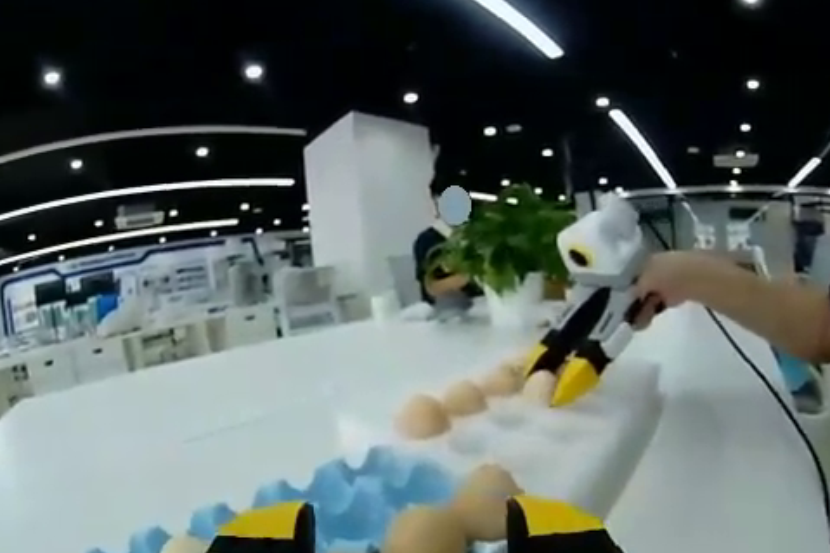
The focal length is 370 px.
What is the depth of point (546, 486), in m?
0.198
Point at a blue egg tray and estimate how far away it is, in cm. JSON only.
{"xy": [359, 500], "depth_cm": 20.6}
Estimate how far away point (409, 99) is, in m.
3.188
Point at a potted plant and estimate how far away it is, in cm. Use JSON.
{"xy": [501, 248], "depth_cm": 76.0}
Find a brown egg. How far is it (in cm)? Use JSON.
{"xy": [420, 422], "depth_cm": 28.8}
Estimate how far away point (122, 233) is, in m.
4.341
